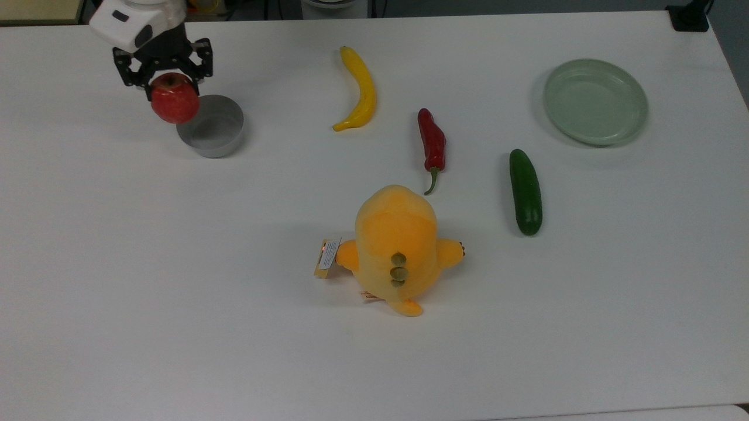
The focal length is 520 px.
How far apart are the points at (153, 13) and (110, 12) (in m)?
0.053
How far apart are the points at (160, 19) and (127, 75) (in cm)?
15.2
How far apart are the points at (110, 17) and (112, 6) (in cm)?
1.6
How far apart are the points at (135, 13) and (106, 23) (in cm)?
3.8
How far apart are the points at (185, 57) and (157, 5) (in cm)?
13.6
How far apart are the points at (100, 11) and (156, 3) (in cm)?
7.1
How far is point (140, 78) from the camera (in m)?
0.810
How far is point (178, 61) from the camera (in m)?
0.789
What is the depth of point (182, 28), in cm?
74.0
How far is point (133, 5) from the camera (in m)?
0.662
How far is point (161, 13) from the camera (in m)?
0.676
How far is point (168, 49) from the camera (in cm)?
74.4
